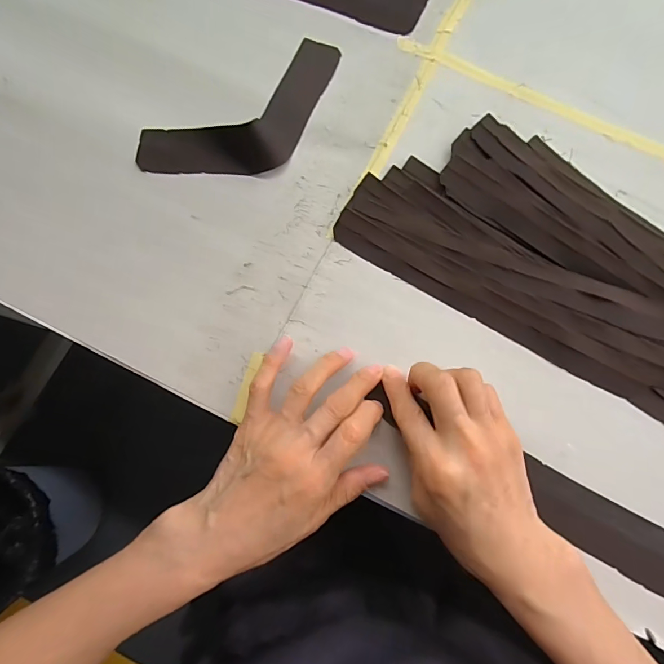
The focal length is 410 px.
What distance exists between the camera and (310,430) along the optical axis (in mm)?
260

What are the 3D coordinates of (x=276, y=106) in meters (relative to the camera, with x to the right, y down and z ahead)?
(-0.049, -0.200, 0.363)

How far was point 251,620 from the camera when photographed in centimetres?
37.5

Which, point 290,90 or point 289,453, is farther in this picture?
point 290,90

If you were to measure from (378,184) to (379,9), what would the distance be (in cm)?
19.8

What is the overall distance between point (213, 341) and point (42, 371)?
0.865m

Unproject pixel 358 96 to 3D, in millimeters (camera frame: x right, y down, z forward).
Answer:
(24, -212, 367)

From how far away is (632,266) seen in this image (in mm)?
315

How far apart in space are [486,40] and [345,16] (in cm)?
13.6

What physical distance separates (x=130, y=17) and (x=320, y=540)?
1.863ft

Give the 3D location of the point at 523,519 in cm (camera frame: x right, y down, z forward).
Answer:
(11.3, 11.1, 24.2)

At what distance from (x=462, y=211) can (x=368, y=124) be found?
0.114 metres

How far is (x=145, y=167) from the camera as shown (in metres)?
0.349

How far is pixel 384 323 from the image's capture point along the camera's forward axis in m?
0.320

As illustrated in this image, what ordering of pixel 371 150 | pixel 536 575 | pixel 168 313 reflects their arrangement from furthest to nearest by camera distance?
1. pixel 371 150
2. pixel 168 313
3. pixel 536 575

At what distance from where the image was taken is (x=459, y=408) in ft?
0.802

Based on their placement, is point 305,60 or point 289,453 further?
point 305,60

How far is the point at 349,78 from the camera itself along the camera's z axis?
37.3 cm

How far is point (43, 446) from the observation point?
97.9 cm

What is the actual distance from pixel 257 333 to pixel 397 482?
0.488 ft

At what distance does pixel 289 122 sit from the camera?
1.178 feet

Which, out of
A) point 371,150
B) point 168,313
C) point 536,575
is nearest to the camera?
point 536,575
